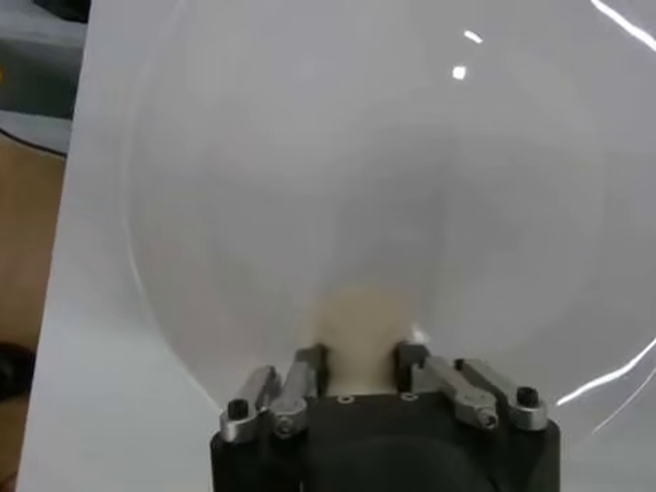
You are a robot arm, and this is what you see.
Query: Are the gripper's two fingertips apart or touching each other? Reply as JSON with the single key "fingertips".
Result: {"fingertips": "apart"}
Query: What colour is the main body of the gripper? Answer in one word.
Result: Black
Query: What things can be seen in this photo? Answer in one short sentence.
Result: A gripper, a blurry beige object between its fingers, and a large, shiny round dish-like item on a white surface.
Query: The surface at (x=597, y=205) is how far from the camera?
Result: 24.8 cm
